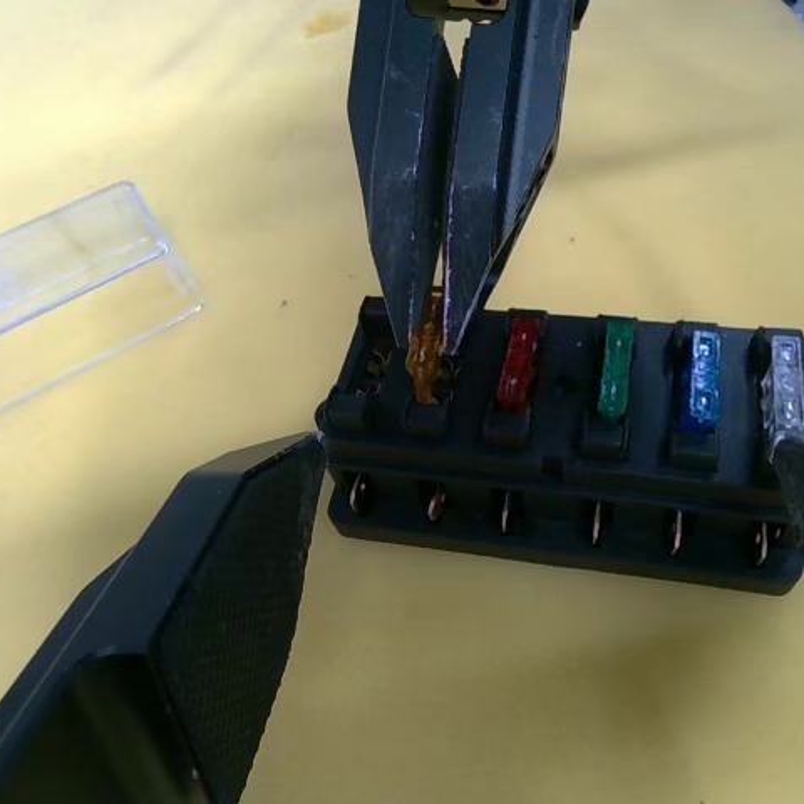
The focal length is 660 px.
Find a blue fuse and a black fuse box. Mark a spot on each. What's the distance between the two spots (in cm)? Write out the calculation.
Blue fuse: at (699, 401), depth ≈ 11.6 cm
Black fuse box: at (550, 484), depth ≈ 12.1 cm
Offset across the image ≈ 3.0 cm
Depth offset = 12.1 − 11.6 = 0.5 cm
Distance = √(offset across the image² + depth offset²) = √(3.0² + 0.5²) = 3.0 cm
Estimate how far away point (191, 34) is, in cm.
27.2
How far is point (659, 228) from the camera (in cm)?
18.6
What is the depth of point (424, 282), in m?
0.12
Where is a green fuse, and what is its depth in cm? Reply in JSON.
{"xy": [613, 394], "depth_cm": 11.8}
